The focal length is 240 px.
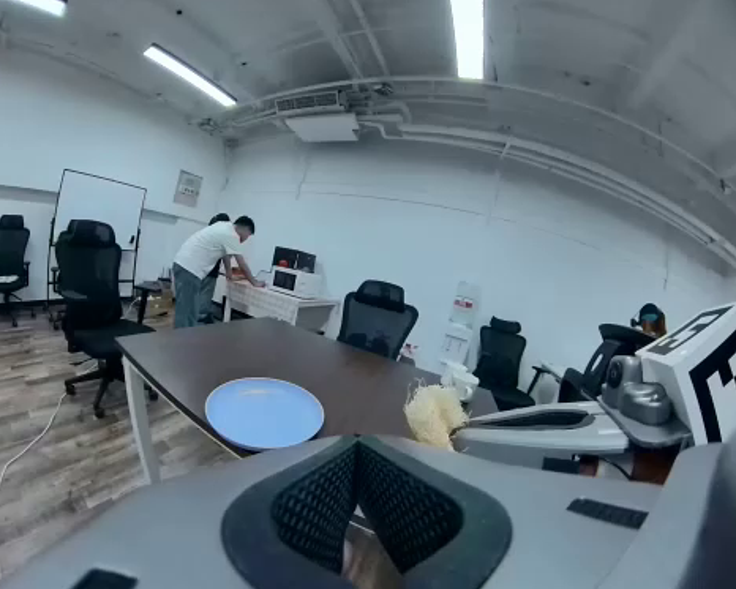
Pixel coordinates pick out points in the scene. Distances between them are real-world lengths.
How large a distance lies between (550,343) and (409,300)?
187.8 cm

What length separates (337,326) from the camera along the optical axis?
3.248 m

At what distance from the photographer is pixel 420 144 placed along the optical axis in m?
3.229

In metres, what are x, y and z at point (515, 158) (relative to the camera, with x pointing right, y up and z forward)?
(1.709, 1.611, 2.405)

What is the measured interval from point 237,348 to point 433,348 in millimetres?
2532

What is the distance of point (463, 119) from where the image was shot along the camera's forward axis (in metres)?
2.579

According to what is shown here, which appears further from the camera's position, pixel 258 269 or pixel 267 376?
pixel 258 269

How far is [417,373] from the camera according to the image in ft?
3.231

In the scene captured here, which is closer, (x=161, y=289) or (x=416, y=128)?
(x=161, y=289)

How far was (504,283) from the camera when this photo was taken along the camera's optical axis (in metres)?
2.785

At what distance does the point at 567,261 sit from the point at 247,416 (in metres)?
3.617

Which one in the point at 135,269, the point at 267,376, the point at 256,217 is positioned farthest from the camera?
the point at 256,217

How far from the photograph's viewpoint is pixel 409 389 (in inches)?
31.72

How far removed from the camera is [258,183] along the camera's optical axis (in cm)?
397.0

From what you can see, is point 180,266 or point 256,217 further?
point 256,217

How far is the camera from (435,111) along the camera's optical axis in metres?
2.683

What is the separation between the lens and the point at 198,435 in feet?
3.857

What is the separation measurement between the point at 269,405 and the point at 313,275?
2.115 m

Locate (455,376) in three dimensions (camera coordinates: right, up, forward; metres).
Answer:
(0.339, -0.309, 0.854)

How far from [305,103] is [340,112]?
496 mm

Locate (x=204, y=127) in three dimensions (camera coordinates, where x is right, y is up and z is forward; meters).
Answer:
(-2.851, 3.106, 3.357)

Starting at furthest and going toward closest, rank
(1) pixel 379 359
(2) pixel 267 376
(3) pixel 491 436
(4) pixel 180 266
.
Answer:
(4) pixel 180 266, (1) pixel 379 359, (2) pixel 267 376, (3) pixel 491 436

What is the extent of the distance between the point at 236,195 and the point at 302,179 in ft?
4.895
